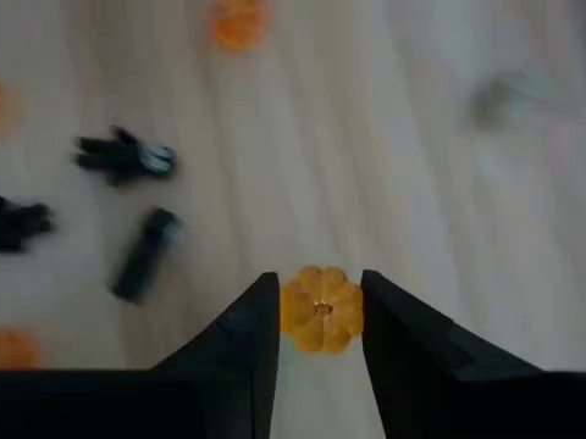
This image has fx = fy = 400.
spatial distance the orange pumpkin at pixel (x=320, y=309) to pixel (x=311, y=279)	0.8 centimetres
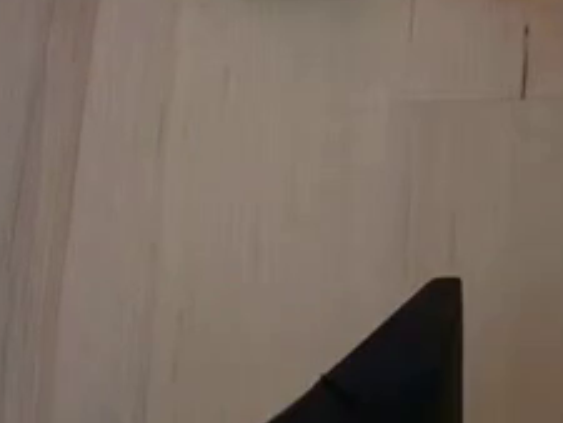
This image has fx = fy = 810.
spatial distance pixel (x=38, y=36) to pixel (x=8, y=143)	2.3 centimetres
